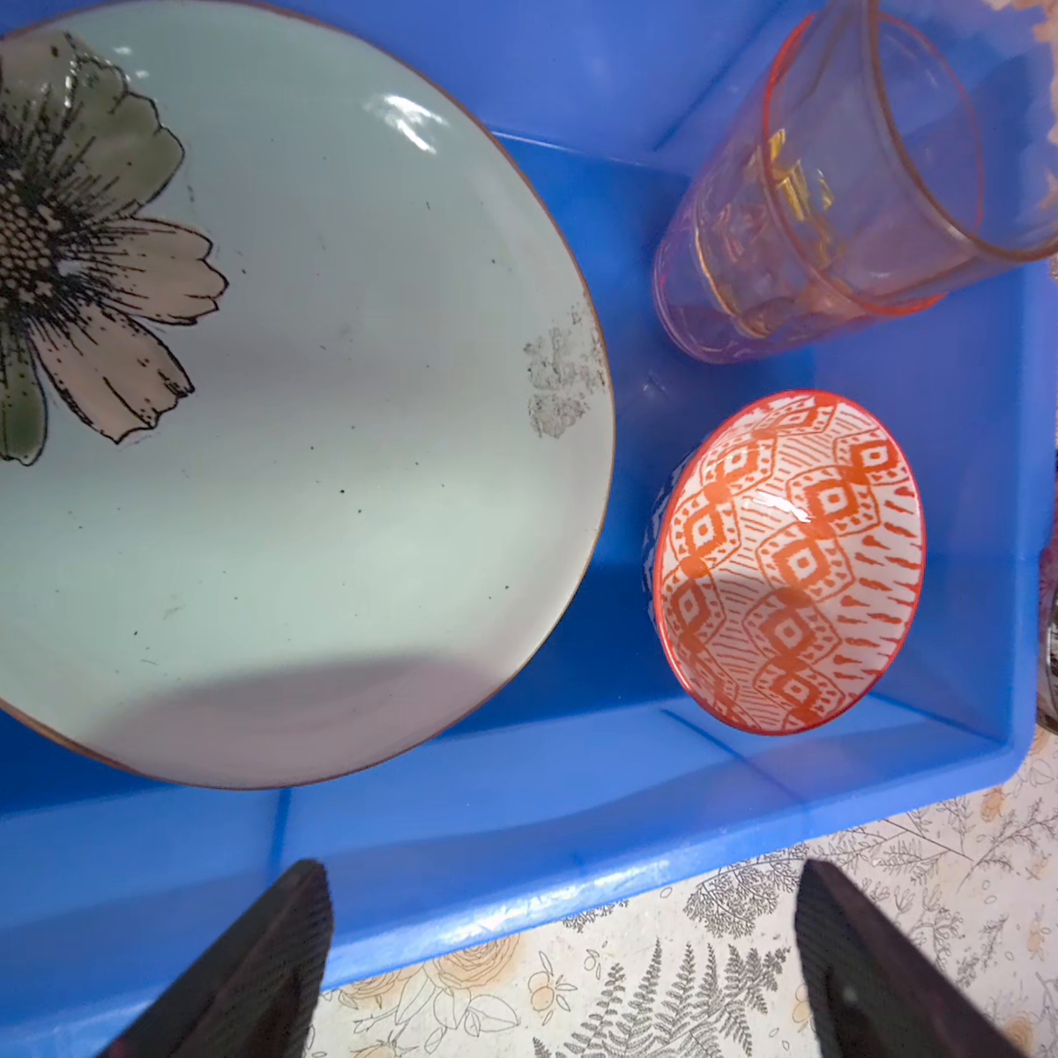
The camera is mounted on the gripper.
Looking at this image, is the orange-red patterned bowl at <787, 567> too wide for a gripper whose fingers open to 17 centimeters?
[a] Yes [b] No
[b]
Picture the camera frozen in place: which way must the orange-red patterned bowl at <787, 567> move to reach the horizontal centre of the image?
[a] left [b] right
[a]
